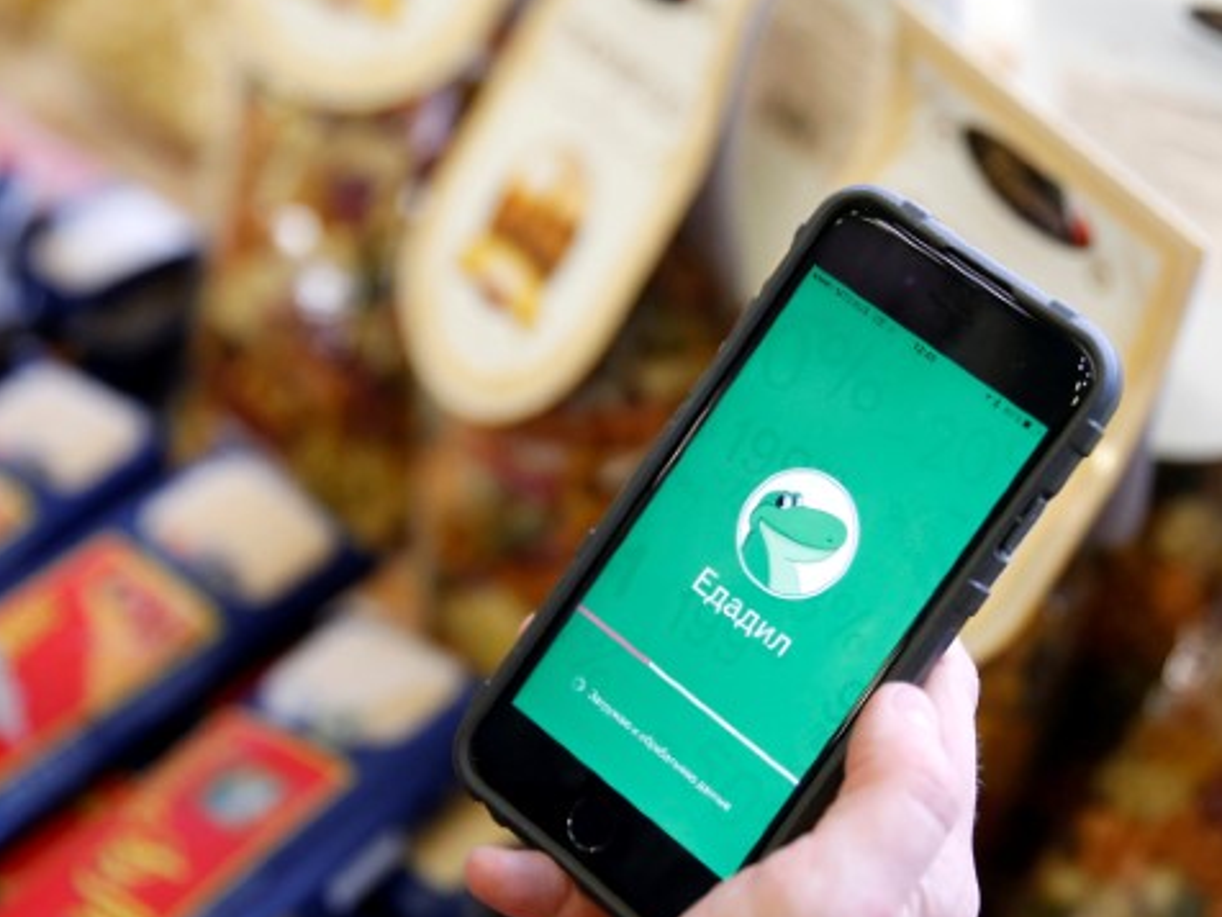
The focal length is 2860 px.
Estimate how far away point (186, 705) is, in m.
0.74
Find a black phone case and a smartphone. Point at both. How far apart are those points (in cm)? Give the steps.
Black phone case: pixel (922, 633), depth ~ 50.8 cm
Smartphone: pixel (786, 558), depth ~ 52.2 cm
Offset across the image ~ 2.8 cm
Depth offset = 52.2 - 50.8 = 1.4 cm
Distance = sqrt(offset across the image**2 + depth offset**2) = sqrt(2.8**2 + 1.4**2) = 3.1 cm
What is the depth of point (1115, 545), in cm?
68.5
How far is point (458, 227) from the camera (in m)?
0.72
